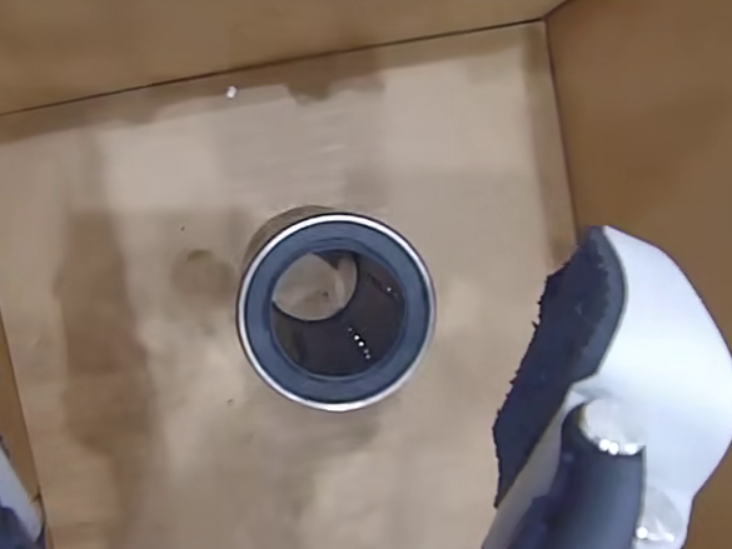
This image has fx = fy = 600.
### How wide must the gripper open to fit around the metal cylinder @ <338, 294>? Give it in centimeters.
About 5 centimeters

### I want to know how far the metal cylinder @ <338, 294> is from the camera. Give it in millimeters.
About 218 millimeters

